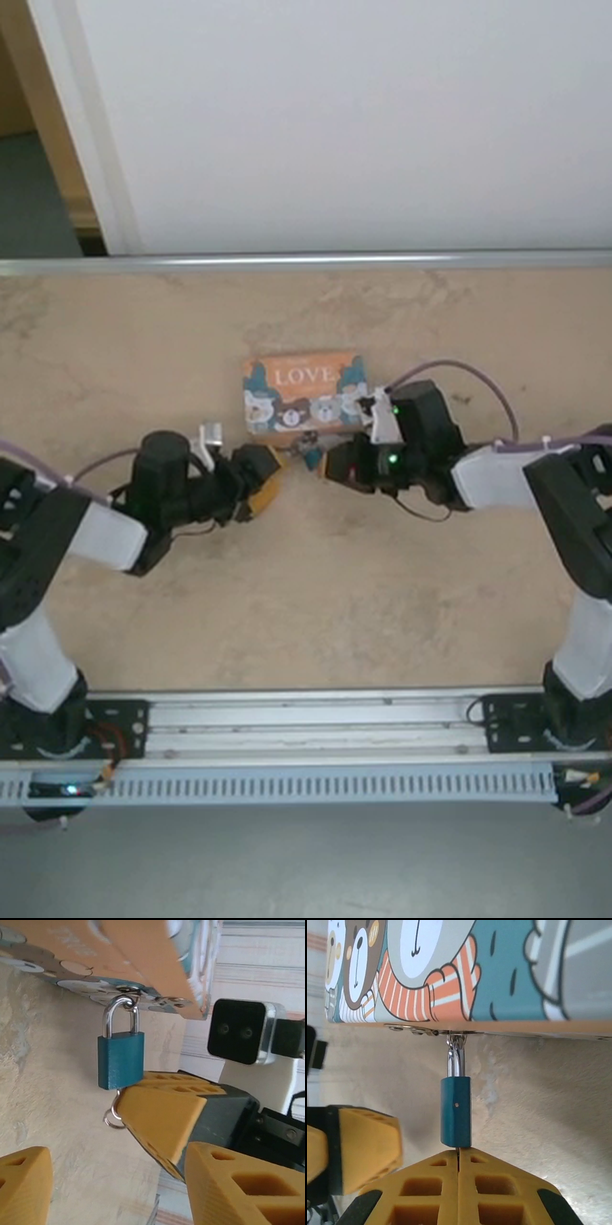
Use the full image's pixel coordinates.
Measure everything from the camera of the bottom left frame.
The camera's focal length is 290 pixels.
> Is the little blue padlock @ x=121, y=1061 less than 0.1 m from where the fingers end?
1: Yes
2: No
1: Yes
